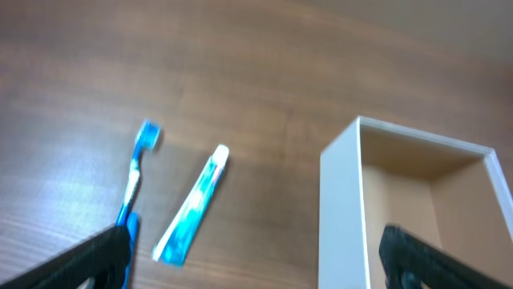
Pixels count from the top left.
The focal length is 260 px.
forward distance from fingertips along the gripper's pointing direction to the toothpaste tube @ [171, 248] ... 13.3 centimeters.
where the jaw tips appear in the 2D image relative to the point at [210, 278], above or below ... Above.
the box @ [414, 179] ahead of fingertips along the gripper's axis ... 26.3 centimeters.
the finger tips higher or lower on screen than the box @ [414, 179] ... Lower.
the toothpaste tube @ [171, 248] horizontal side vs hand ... Left.
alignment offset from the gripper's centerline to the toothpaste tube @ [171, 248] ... Left 9.2 centimeters, then down 15.3 centimeters.
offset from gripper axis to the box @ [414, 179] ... Right 24.1 centimeters, then down 15.0 centimeters.
